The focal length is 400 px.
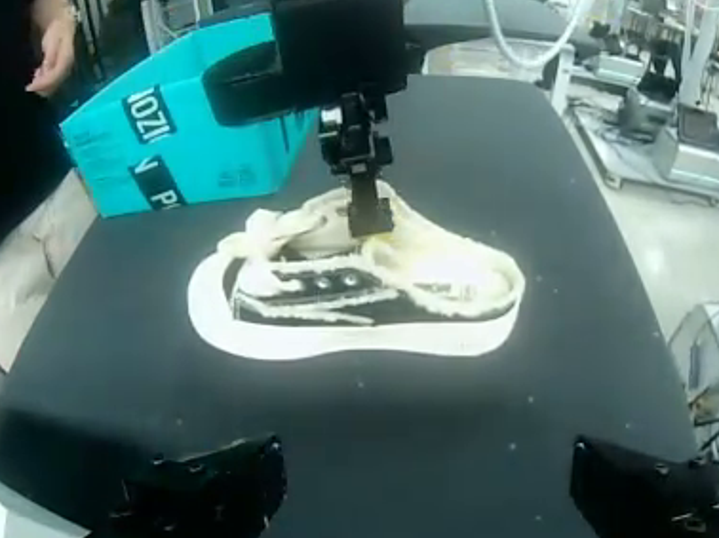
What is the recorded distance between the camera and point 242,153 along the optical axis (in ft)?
1.169

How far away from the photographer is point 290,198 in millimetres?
383

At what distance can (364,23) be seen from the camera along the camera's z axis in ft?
0.551

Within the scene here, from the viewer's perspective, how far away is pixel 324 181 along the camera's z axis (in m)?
0.398

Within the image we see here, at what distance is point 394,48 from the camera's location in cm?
17.9

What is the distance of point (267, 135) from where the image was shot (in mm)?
356

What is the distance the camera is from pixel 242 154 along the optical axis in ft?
1.172
